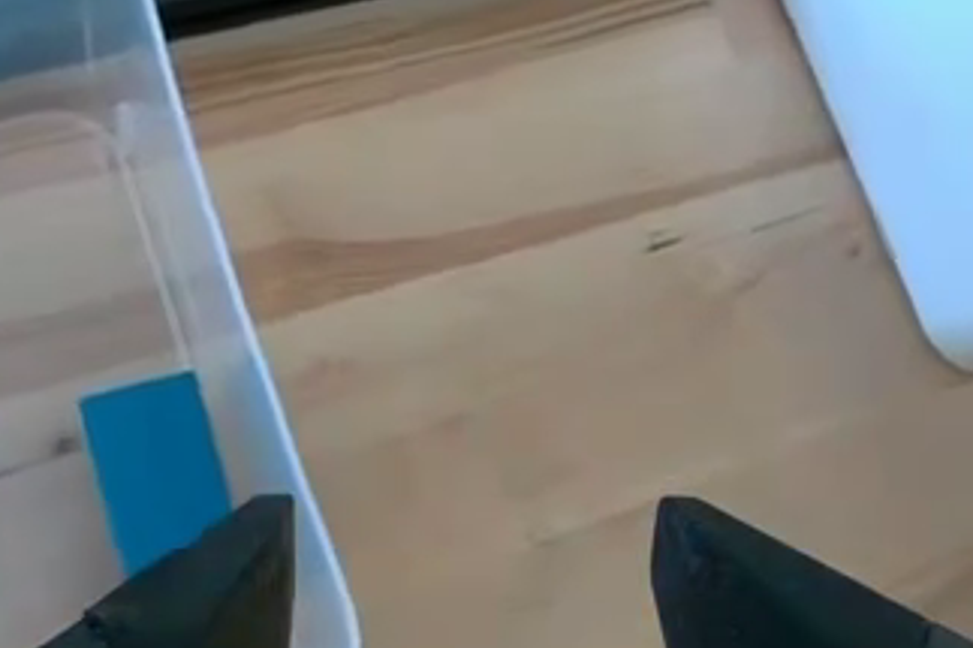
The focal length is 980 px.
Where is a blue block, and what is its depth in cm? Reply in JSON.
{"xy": [149, 432], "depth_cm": 24.5}
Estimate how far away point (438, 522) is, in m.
0.287
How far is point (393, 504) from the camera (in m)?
0.286
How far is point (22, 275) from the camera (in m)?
0.277
